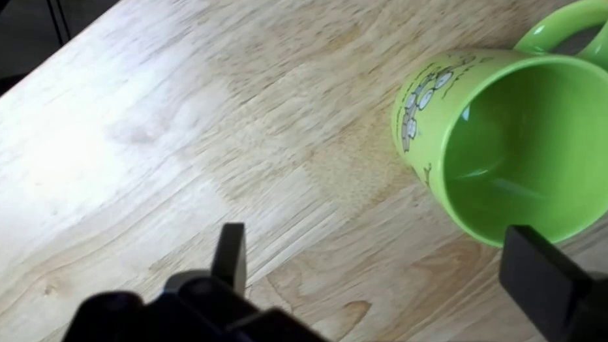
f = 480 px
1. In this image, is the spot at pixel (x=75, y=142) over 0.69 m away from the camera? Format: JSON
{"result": false}
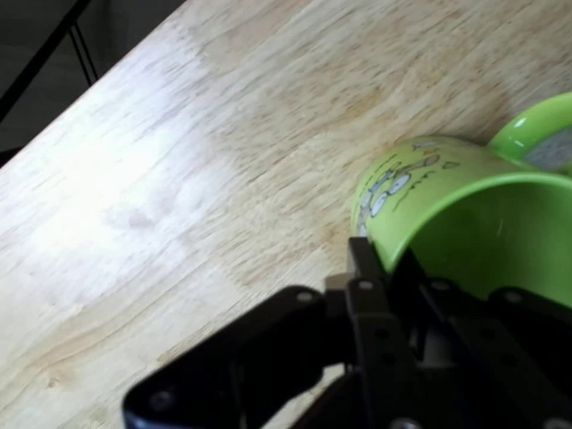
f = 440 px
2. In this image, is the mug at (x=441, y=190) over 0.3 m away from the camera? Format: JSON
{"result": false}
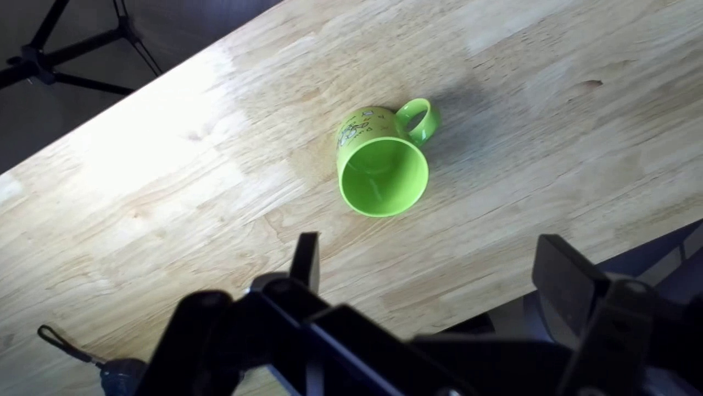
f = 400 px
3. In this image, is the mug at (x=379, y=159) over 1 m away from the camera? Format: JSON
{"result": false}
